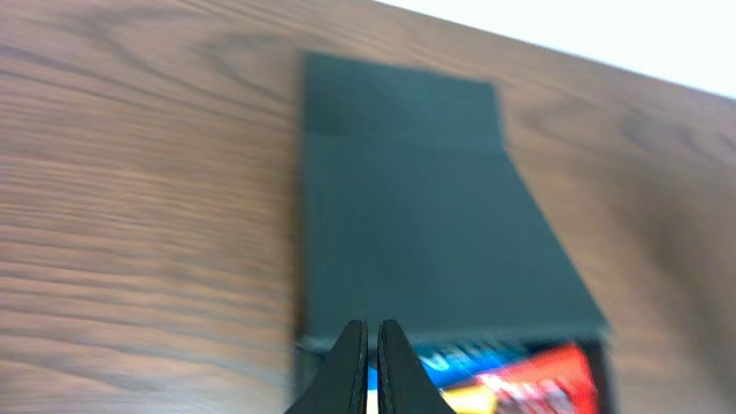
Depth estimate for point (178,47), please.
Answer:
Roughly 0.296 metres from the viewpoint.
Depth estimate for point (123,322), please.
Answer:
Roughly 0.235 metres from the viewpoint.
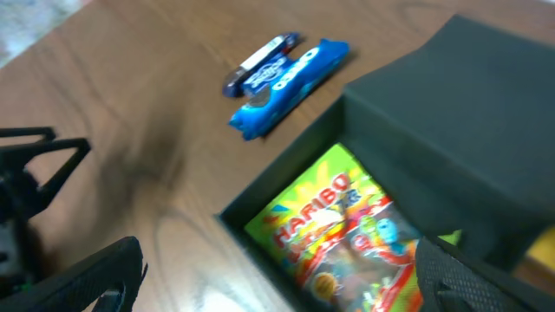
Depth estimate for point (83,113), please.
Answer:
Roughly 0.497 metres from the viewpoint.
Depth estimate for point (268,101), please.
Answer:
Roughly 0.359 metres from the viewpoint.
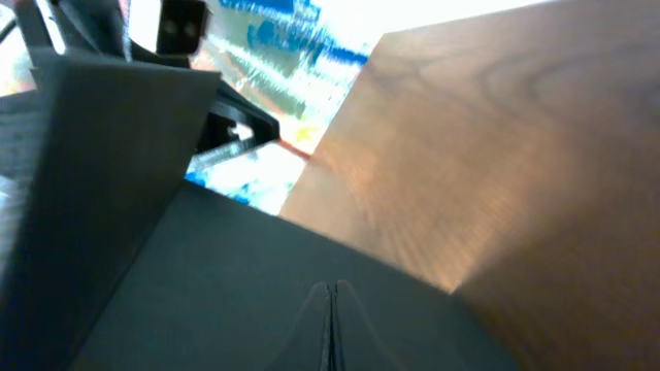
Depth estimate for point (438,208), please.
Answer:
Roughly 0.389 metres from the viewpoint.
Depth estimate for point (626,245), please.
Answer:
Roughly 0.214 metres from the viewpoint.
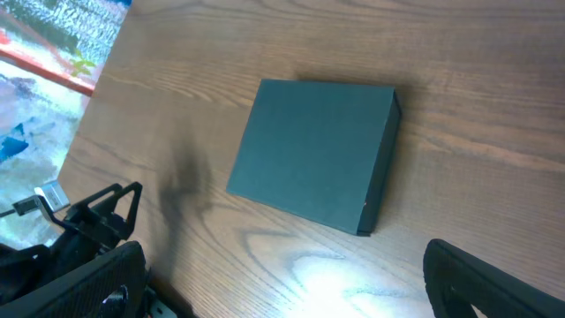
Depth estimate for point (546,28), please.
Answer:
Roughly 0.354 metres from the viewpoint.
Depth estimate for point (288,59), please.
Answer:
Roughly 0.538 metres from the viewpoint.
